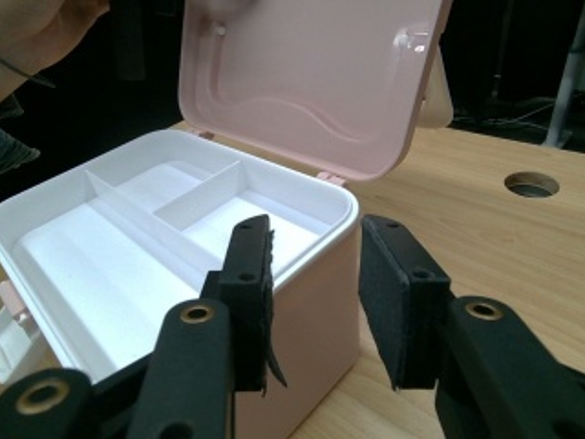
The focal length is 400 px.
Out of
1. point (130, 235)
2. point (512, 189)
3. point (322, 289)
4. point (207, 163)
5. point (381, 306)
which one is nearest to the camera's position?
point (381, 306)

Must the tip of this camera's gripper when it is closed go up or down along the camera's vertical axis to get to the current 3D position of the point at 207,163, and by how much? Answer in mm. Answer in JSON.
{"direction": "up", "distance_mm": 50}

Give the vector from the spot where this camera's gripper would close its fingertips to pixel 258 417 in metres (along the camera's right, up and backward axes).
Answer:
(-0.024, -0.099, -0.097)

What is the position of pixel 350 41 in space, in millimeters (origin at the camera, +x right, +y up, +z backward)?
(39, 123, -274)

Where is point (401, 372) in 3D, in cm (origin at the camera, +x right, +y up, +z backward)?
(2.1, -3.0, -7.9)

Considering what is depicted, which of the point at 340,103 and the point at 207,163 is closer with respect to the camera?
the point at 340,103

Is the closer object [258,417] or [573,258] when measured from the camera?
[258,417]

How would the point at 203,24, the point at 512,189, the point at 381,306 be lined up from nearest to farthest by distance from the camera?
the point at 381,306
the point at 203,24
the point at 512,189

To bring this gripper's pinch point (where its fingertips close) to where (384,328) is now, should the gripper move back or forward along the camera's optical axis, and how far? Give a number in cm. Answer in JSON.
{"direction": "back", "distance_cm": 2.7}

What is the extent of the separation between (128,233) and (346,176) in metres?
0.15

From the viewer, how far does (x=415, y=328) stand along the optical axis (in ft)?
0.25

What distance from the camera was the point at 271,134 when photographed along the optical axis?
0.32 meters

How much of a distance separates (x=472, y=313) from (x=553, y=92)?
2271mm

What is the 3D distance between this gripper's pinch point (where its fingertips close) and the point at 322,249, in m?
0.08

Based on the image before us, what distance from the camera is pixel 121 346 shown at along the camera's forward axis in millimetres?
193

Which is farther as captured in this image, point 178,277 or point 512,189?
point 512,189

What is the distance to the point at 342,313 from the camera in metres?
0.24

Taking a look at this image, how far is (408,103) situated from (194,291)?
0.17 meters

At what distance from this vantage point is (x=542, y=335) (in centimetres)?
28.0

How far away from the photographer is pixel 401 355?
7.8 cm

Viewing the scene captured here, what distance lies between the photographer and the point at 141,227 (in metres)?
0.26

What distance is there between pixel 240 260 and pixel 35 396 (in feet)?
0.13

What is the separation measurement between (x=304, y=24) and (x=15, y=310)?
0.26 m

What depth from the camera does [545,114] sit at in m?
1.83

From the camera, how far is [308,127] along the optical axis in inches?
11.92

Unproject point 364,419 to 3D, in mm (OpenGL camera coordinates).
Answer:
(45, -126, -251)

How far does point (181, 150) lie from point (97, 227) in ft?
0.31
